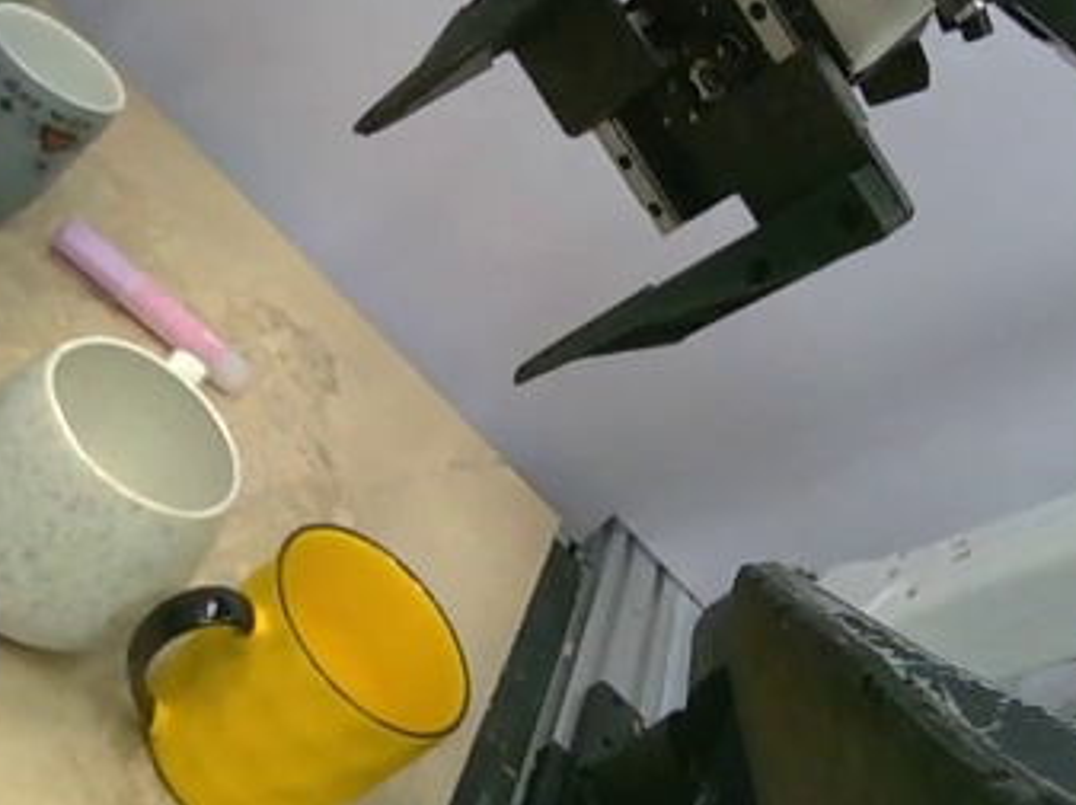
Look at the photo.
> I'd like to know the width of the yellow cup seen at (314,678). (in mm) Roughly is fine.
116
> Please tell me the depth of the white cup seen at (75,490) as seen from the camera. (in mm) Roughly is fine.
383
